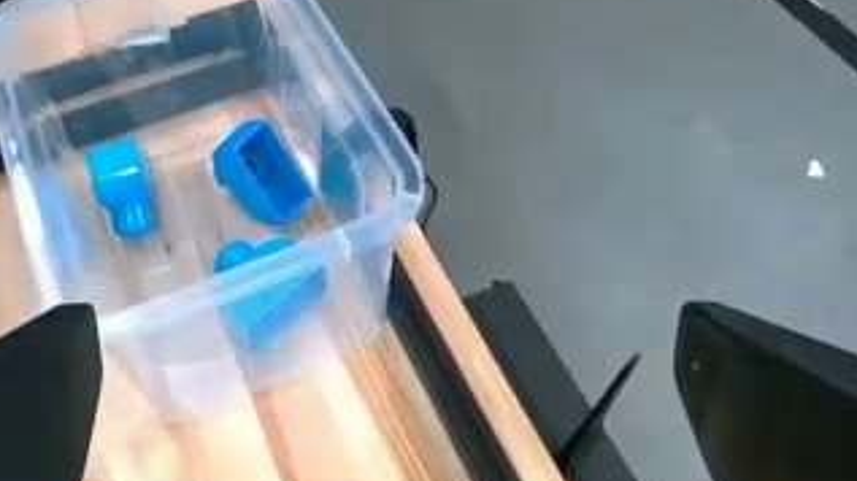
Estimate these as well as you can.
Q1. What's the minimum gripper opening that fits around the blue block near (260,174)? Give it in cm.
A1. Around 4.7 cm across.

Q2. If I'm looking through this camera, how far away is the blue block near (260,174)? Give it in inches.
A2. About 22.7 in from the camera.

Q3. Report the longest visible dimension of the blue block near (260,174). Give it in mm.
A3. 68 mm end to end.

